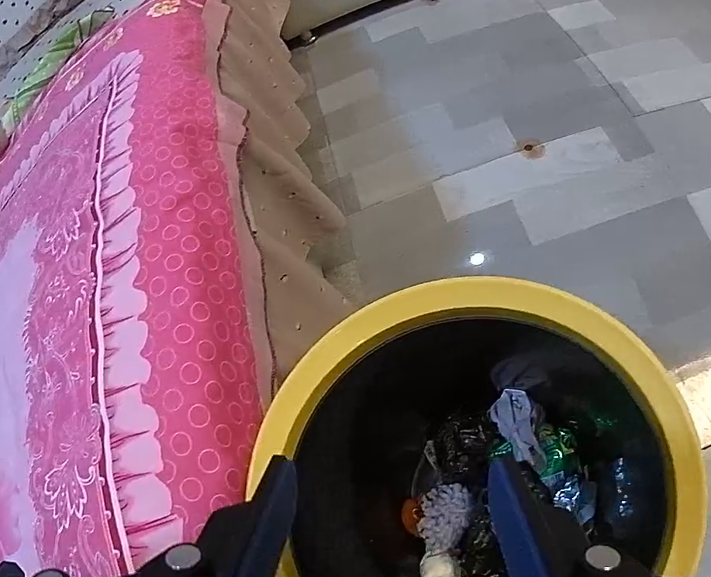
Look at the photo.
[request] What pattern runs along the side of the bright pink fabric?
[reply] Small circle outlines
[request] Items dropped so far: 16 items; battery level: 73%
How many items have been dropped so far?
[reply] So far, 16 items have been dropped.
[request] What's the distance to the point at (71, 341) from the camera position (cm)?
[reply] 33 cm
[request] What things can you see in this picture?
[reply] I can see a bed with a pink cover, a bin with trash inside, a tiled floor and the dark fingers of a gripper.
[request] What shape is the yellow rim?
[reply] Round, like a ring
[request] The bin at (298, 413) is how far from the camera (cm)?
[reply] 29 cm
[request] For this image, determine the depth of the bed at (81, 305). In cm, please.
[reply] 35 cm
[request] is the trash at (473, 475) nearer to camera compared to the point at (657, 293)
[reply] yes
